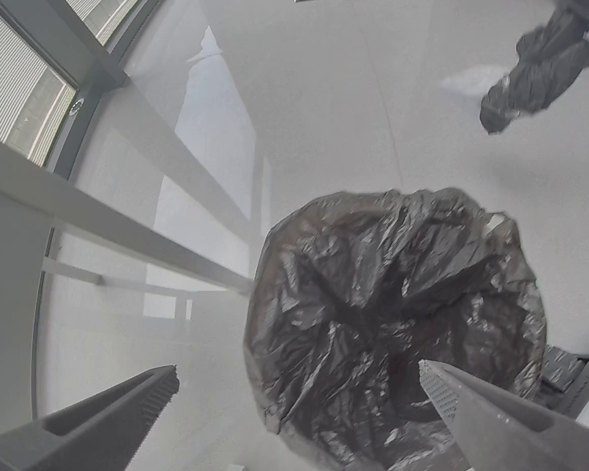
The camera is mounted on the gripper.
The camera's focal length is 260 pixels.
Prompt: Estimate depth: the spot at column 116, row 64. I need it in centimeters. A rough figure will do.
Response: 70 cm

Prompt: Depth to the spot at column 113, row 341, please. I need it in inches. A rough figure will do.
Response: 18 in

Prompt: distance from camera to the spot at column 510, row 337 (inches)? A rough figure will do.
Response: 7 in

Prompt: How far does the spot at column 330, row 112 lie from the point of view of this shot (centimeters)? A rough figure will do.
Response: 55 cm

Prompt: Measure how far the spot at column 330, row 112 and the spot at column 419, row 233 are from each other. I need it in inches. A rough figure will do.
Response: 17 in

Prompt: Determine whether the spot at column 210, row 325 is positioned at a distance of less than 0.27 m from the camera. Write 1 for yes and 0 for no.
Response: 0

